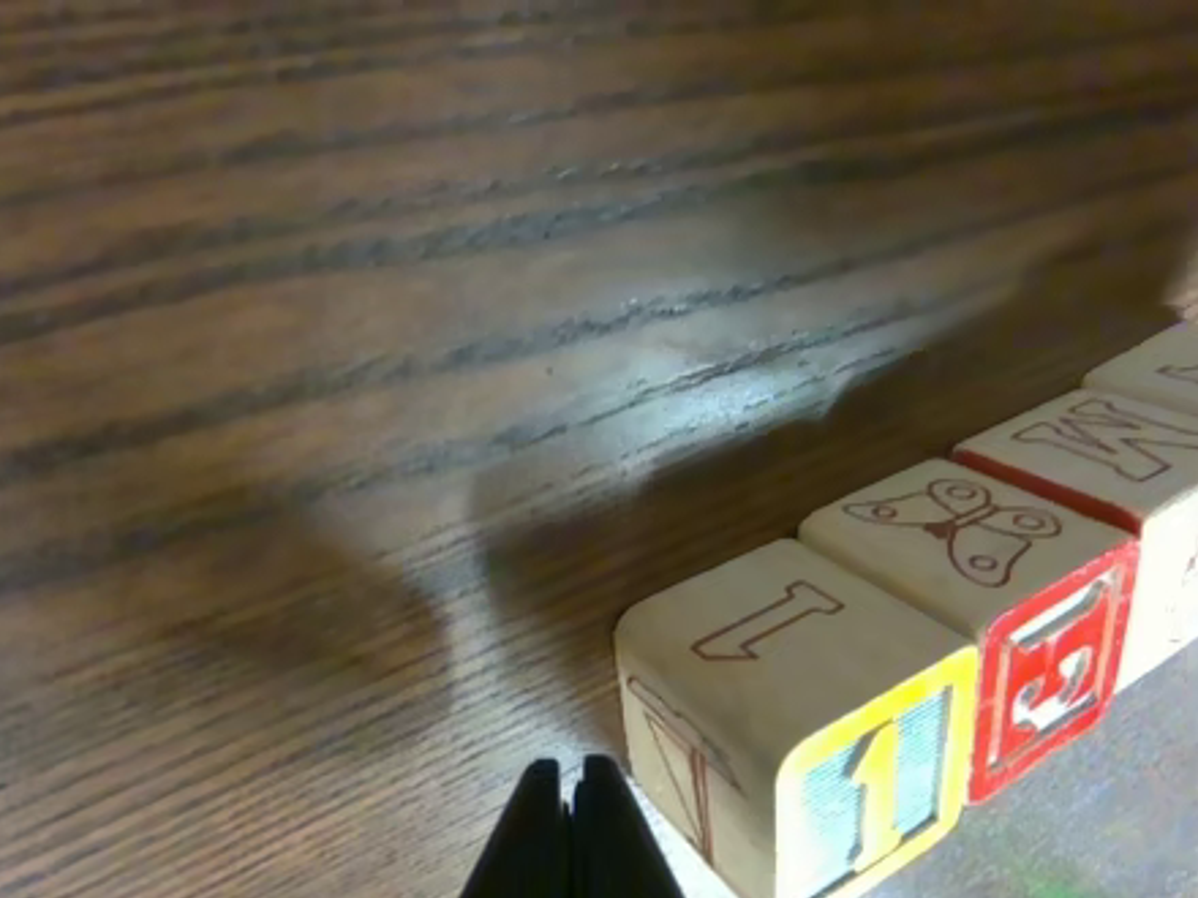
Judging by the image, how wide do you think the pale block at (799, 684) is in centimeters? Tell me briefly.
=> Just about 4.4 cm.
